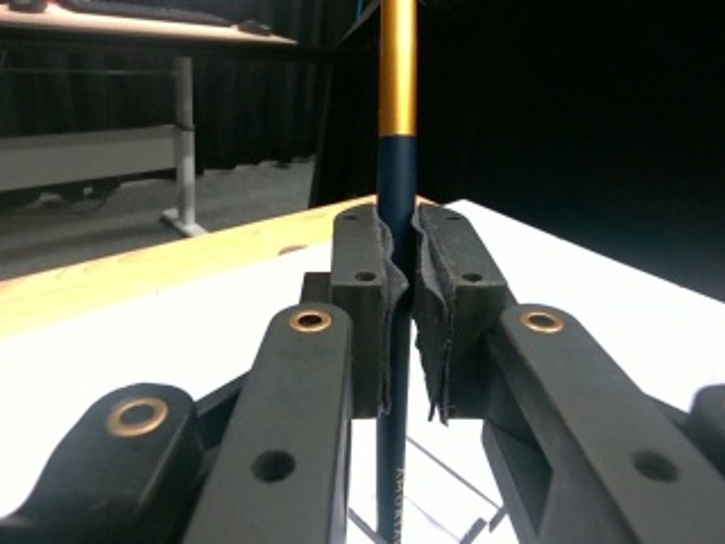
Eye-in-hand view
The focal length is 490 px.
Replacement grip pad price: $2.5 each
Input: Which object lies further away from the lens, the upright brush at pixel (395, 171) or the point at (350, 157)?
Output: point at (350, 157)
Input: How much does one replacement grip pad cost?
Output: One replacement grip pad costs $2.5.
Input: Let me know the depth of the point at (689, 157). Answer in metres. No need to be exact. Digits only.
Output: 0.8
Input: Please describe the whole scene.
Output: A dark two-fingered gripper holds a slim upright rod, dark blue below and gold above, over a white surface on a wooden table. Behind it are another desk with a pale metal leg, a grey floor and dark curtains.
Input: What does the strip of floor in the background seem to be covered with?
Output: It seems to be covered with grey carpet.
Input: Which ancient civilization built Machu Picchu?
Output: The Inca
